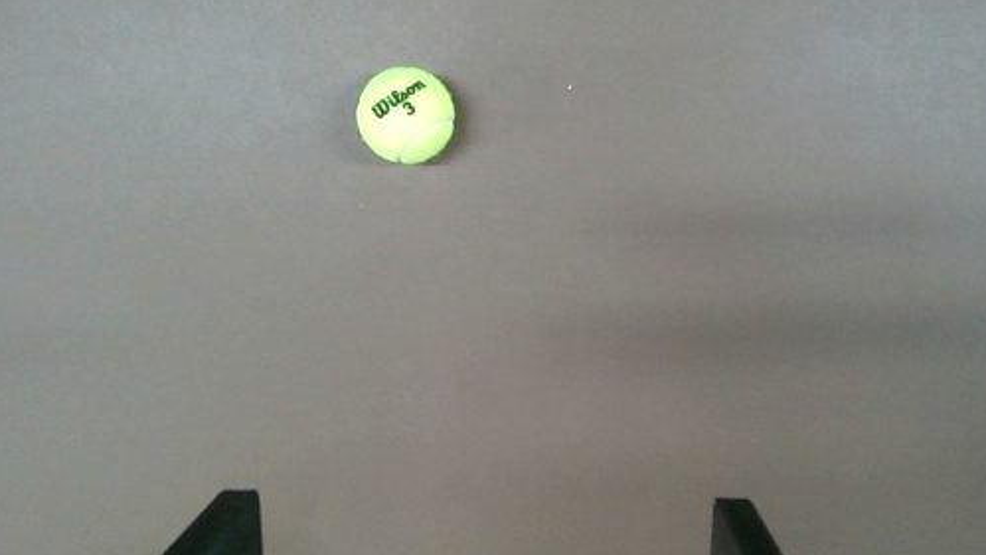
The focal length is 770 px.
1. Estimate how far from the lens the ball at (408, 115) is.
52.4cm
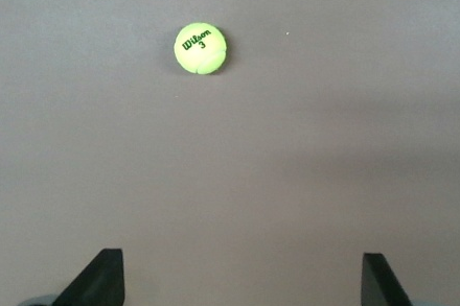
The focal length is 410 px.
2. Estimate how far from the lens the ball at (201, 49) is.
52.2cm
